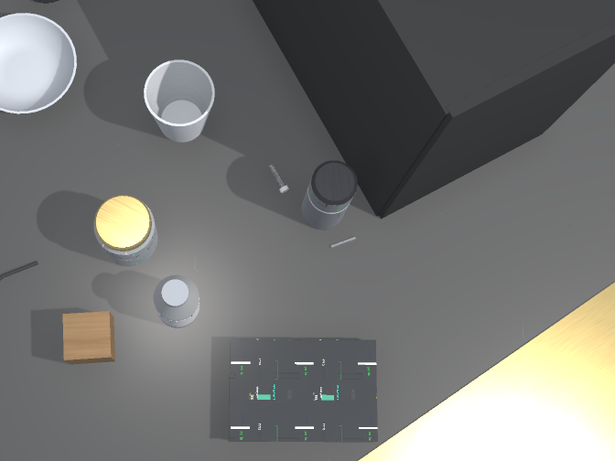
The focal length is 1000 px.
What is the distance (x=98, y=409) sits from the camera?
1186 mm

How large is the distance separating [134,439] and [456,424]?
35.77 inches

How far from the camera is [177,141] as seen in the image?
1.264m

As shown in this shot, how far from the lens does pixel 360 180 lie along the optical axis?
4.133ft

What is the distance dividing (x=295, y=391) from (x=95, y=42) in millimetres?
514

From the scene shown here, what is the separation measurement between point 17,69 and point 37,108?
0.228 ft

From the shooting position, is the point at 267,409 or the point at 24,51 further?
the point at 24,51

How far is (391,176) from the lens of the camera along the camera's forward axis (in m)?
1.132

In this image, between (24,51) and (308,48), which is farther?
(24,51)

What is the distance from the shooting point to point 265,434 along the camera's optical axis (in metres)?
1.168

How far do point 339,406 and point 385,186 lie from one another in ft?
0.869

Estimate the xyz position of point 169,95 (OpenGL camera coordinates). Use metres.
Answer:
(-0.173, 0.169, -1.255)

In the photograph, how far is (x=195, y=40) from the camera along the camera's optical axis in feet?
4.266

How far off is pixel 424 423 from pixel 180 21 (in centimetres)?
97.8

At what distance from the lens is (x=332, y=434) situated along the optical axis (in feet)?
3.857

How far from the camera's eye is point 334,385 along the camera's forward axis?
1.188m

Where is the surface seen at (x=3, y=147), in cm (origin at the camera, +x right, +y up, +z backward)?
(-38.0, 10.3, -124.6)

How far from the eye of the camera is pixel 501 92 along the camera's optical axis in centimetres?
90.2

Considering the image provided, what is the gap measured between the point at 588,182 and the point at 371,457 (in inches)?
32.08

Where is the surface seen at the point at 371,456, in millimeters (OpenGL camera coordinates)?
(121, -430, -1908)
